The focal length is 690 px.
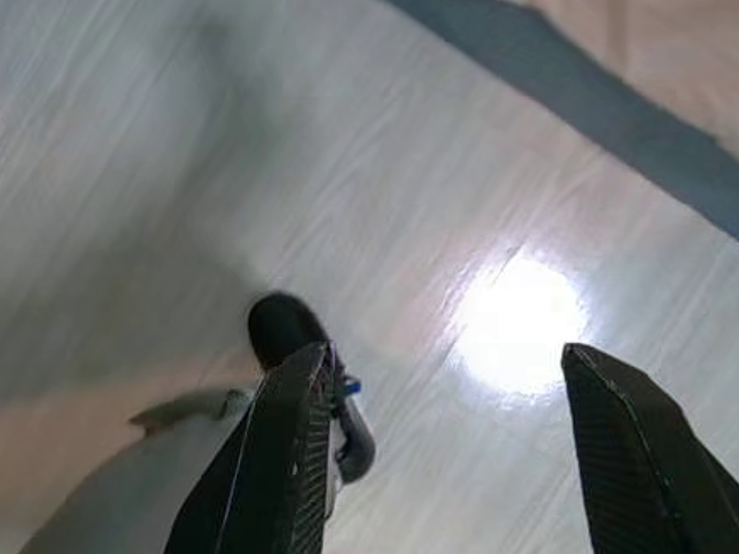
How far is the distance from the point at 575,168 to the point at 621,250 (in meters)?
0.090

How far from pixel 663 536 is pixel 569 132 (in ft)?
1.985

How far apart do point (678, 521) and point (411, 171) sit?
576 millimetres

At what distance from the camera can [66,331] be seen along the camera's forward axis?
2.102ft

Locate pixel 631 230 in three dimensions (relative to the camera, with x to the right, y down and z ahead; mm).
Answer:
(249, -44, 642)

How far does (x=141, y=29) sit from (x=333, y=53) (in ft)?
0.568

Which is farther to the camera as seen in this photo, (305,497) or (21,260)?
(21,260)

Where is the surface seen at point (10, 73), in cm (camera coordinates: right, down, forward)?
(-32.0, -18.2, 62.0)

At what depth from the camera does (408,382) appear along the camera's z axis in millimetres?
651

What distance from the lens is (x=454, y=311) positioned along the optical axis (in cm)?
64.6

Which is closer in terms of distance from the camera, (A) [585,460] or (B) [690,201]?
(A) [585,460]

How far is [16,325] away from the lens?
64.0 cm

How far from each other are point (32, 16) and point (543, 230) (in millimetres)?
502

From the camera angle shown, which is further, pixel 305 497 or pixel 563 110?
pixel 563 110

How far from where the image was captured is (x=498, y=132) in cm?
63.2

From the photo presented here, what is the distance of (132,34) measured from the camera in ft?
2.033

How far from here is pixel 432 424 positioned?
2.151ft

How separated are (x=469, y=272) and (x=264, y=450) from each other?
0.570 metres

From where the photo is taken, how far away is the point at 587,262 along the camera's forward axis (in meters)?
0.644

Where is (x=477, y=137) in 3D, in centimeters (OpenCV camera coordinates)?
(10.1, -12.9, 63.2)

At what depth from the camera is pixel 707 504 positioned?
73 mm
